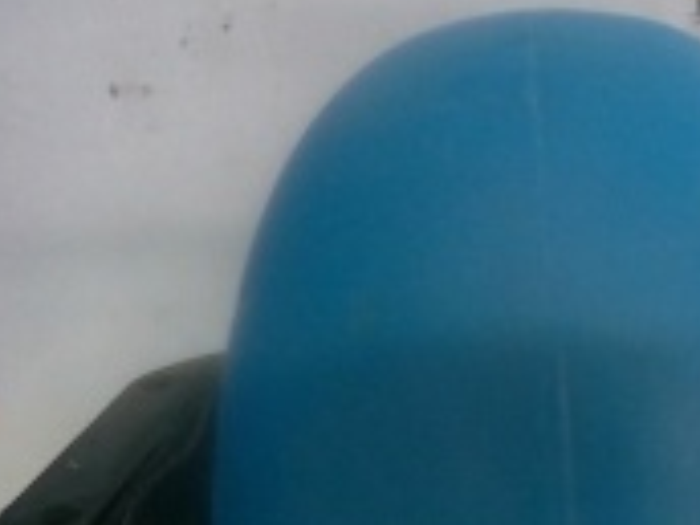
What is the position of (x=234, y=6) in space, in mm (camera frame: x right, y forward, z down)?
(-26, 214, -58)

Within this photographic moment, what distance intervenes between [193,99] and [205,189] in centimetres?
2.1

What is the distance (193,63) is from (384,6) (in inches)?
1.85

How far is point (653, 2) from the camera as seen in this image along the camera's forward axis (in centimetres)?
19.8

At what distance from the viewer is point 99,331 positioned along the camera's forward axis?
0.235 m

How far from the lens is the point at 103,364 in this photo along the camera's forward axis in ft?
0.777

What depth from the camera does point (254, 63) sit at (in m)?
0.216

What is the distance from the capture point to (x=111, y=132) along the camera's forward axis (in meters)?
0.225

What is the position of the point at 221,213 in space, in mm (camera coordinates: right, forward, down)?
(-31, 224, -11)

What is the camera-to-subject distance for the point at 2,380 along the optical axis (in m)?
0.242

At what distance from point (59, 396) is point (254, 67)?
100 mm

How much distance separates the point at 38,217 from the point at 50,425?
0.055 metres

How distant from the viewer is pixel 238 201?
0.730 feet

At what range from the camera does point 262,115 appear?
21.8 cm

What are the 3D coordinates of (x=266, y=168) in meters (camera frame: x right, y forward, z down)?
(-0.019, 0.220, -0.022)

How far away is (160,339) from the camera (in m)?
0.233
